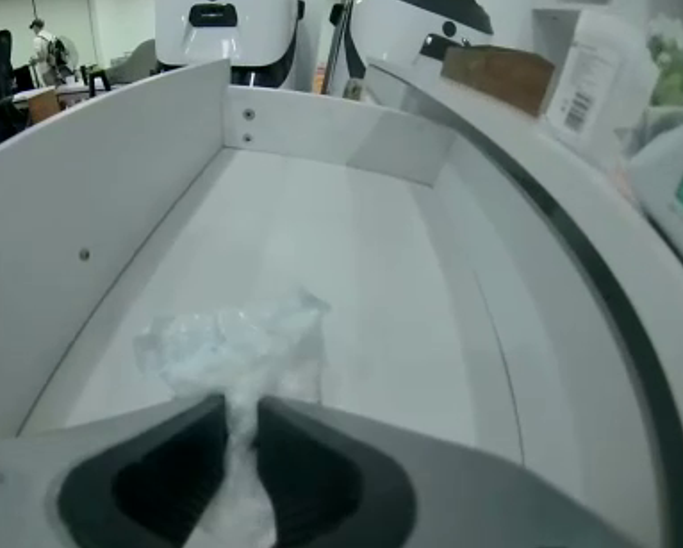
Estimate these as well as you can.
the spot at pixel [400, 175] distance from lens: 0.344 m
the spot at pixel [184, 209]/the spot at pixel [132, 34] farther from lens: the spot at pixel [132, 34]
larger camera distance the spot at pixel [405, 268] or the spot at pixel [98, 131]: the spot at pixel [405, 268]
